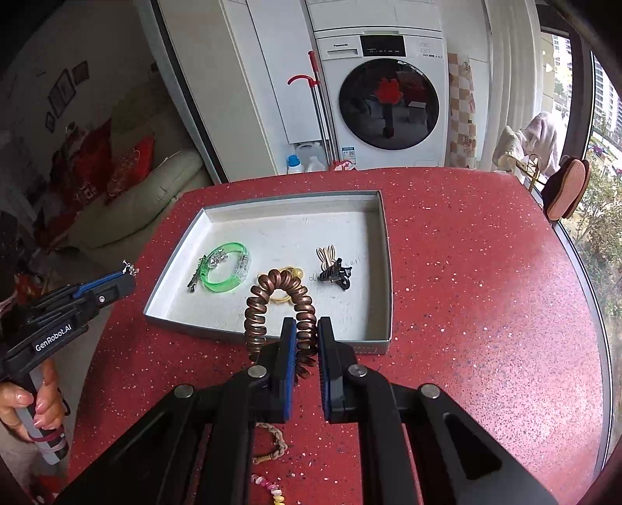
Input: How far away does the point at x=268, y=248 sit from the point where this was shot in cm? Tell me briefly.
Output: Depth: 32.3 centimetres.
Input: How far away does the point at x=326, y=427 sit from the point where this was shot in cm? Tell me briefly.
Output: Depth: 17.5 centimetres.
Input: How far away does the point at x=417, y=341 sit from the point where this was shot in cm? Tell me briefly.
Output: Depth: 20.6 centimetres.
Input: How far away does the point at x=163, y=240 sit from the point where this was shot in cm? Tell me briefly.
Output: Depth: 42.1 centimetres.
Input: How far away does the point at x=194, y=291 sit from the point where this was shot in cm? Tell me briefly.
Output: Depth: 30.5 centimetres.
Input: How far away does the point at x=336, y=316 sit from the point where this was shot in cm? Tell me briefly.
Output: Depth: 23.9 centimetres.
